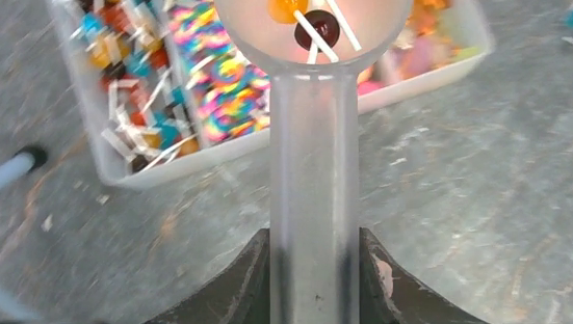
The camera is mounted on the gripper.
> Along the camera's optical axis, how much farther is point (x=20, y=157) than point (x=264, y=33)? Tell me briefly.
Around 22.0 centimetres, I think.
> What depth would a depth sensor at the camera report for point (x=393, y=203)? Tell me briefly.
About 35.4 centimetres from the camera.
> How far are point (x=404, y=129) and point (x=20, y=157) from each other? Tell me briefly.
I get 29.3 centimetres.
